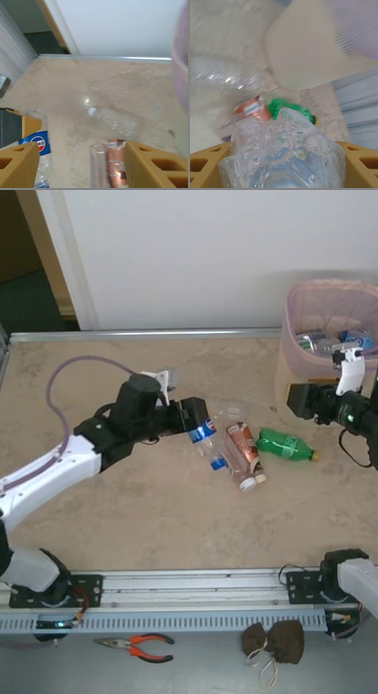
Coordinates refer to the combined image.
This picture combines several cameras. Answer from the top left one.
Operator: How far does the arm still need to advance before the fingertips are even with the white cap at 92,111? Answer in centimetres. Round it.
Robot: 35 centimetres
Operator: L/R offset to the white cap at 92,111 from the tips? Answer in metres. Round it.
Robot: right 0.03 metres
